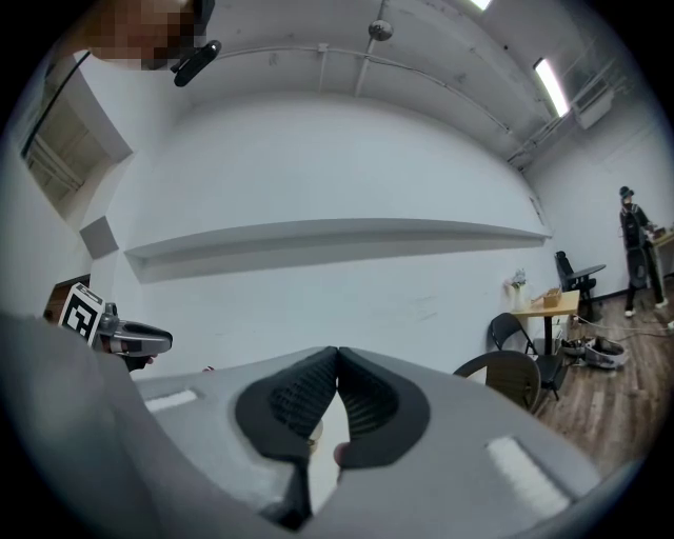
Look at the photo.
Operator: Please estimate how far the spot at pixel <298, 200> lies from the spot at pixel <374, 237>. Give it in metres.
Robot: around 0.46 metres
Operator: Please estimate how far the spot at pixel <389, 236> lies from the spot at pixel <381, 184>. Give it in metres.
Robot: around 0.30 metres
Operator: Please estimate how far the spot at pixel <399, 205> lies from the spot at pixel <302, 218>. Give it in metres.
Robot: around 0.51 metres
